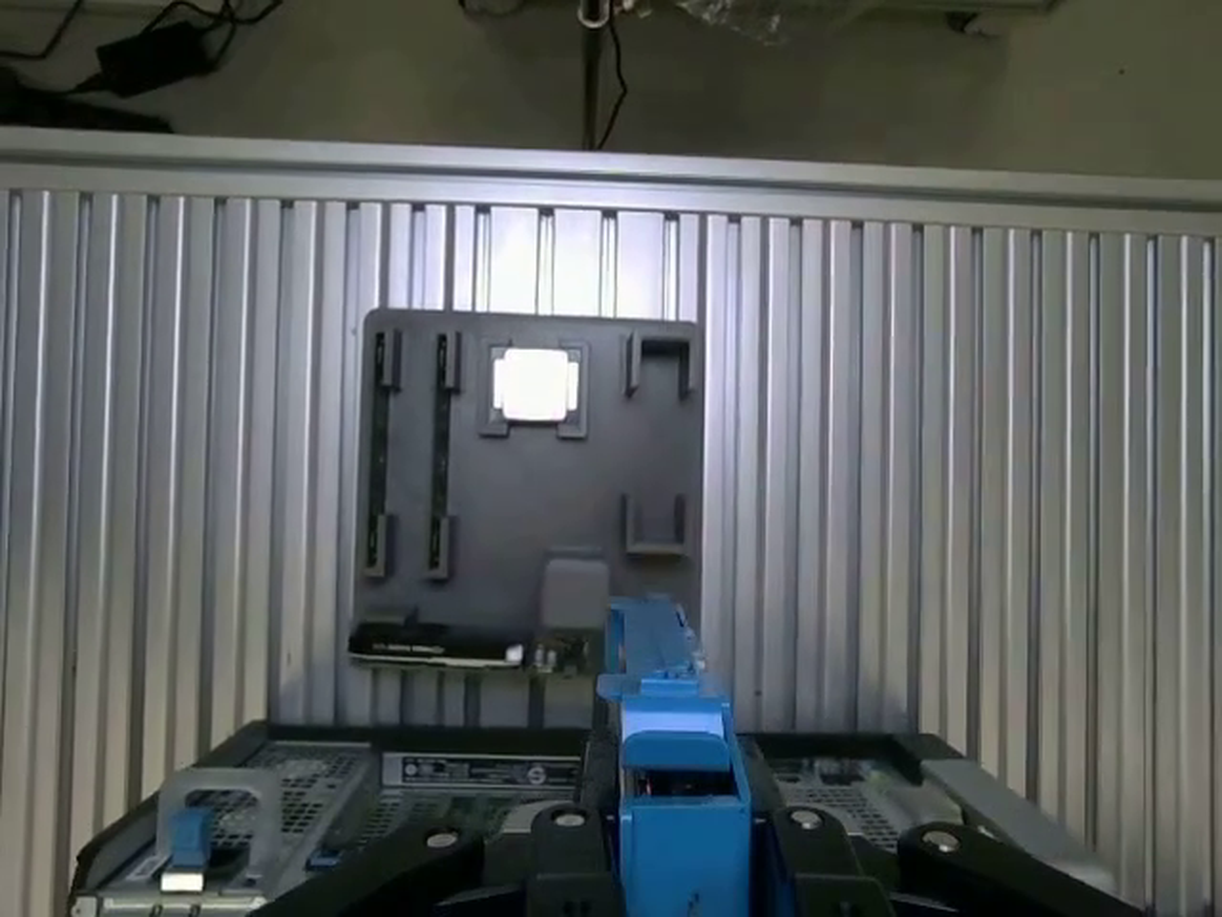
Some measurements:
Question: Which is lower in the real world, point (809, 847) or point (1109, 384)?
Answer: Point (1109, 384).

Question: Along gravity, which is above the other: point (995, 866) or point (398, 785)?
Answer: Point (995, 866).

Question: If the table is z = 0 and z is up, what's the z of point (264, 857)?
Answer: 6 inches.

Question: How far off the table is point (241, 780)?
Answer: 5 inches.

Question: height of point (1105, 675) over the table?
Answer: 0 inches.

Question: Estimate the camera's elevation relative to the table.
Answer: 18 inches.

